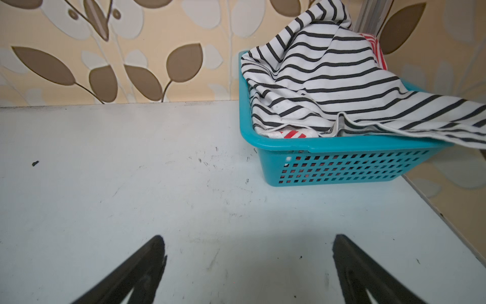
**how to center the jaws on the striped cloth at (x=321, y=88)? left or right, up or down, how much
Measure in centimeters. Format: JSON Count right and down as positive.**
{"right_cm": 11.4, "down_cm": -4.8}

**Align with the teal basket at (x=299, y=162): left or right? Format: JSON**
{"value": "right"}

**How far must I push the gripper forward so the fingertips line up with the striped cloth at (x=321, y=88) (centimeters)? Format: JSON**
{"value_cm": 20.6}

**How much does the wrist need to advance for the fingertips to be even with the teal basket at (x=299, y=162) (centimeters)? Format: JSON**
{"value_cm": 10.4}

